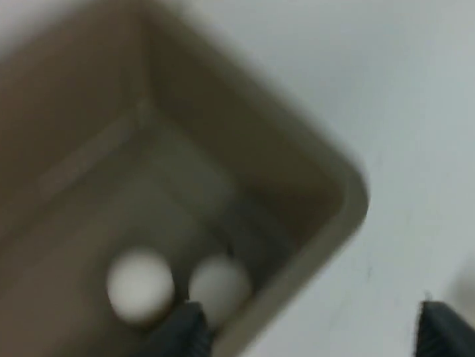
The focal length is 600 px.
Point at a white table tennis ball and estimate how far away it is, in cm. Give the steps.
Location: (141, 285)
Endpoints: (108, 293), (172, 280)
Span in the image = sqrt((172 - 108)^2 + (293 - 280)^2) = 65 px
Real span ≈ 4.0 cm
Depth = focal length * real span / span in the image = 600 * 4.0 / 65 = 36.9 cm
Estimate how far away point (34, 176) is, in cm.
42.9
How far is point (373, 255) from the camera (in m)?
0.43
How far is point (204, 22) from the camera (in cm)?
50.0
